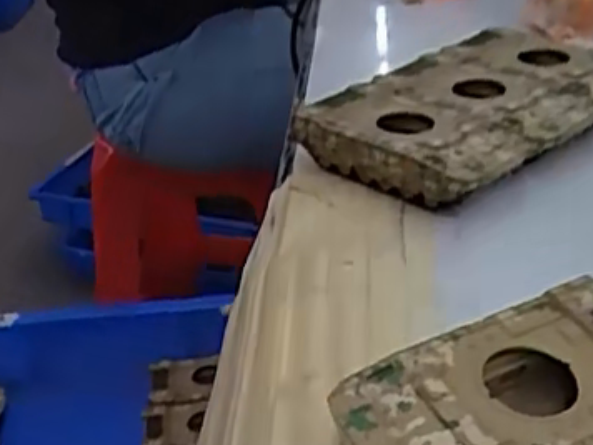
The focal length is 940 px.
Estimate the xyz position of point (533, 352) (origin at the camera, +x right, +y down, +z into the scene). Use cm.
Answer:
(6.5, 3.6, 26.1)

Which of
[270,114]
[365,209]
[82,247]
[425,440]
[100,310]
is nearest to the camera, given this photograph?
[425,440]

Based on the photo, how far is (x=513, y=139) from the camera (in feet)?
1.270

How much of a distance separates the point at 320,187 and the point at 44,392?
41.2cm

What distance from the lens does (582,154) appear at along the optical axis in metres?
0.416

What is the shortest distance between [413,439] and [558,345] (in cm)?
5.3

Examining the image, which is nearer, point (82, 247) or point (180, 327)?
point (180, 327)

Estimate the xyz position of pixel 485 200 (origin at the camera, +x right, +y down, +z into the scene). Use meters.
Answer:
(0.076, -0.009, 0.378)

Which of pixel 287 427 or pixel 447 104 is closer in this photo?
pixel 287 427

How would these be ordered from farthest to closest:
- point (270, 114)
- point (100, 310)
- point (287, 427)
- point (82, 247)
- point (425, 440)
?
point (82, 247)
point (270, 114)
point (100, 310)
point (287, 427)
point (425, 440)

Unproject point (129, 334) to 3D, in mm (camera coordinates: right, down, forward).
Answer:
(-129, 86, 719)

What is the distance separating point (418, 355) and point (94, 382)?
0.513 m

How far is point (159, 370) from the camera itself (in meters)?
0.717

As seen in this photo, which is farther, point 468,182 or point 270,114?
point 270,114

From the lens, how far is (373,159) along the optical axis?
386 mm

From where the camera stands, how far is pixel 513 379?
0.852ft

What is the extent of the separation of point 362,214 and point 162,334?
0.373 meters

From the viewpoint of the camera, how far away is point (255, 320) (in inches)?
12.84

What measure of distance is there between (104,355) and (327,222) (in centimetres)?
39.0

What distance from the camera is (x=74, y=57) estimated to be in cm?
100.1

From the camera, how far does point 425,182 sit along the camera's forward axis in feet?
1.214

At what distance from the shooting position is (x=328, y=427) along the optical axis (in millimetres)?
257

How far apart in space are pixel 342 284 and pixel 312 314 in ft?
0.059
